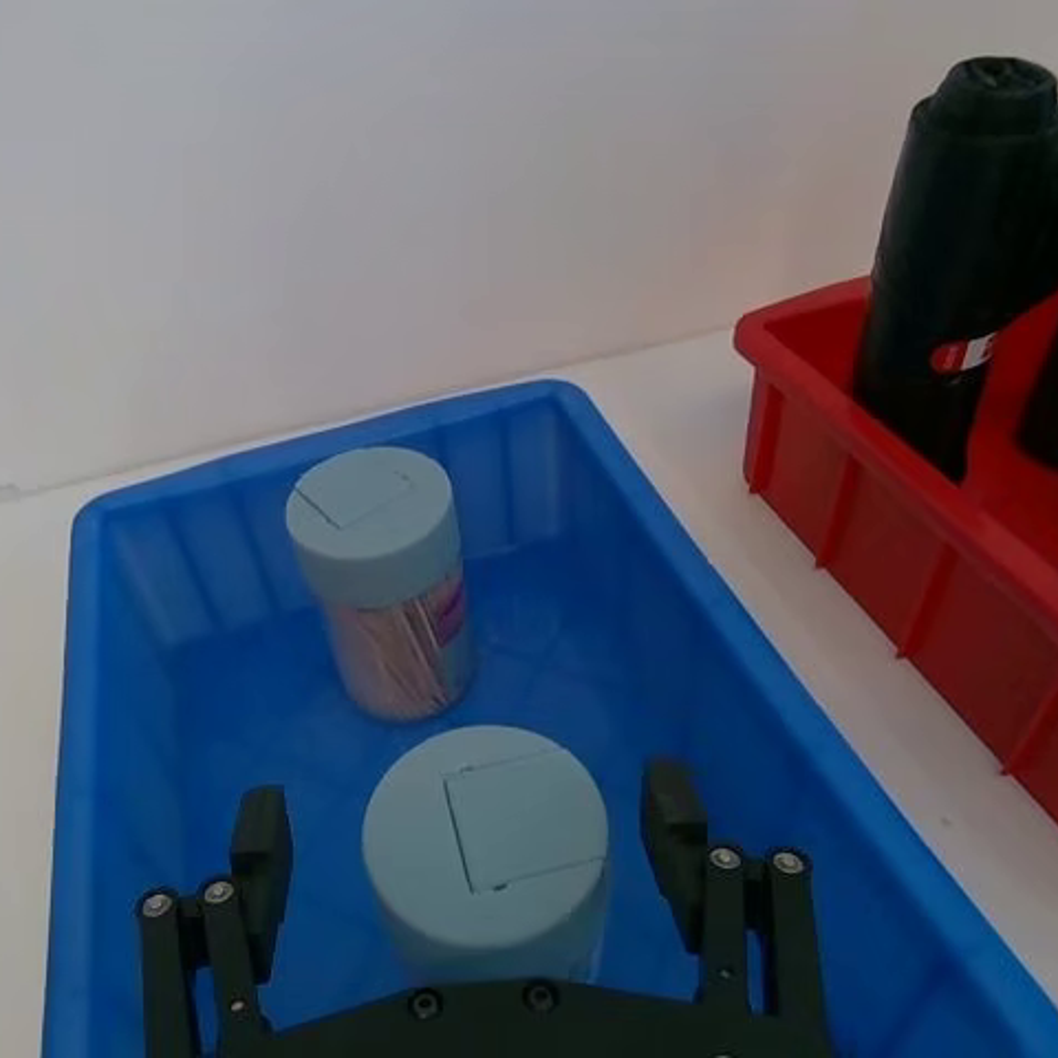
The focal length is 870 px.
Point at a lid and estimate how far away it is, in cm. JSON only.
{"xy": [369, 516], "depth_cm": 24.2}
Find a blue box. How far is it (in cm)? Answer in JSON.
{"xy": [201, 695], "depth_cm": 30.4}
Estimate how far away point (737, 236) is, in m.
0.410
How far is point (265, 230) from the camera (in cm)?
34.7
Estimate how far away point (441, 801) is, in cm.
16.5
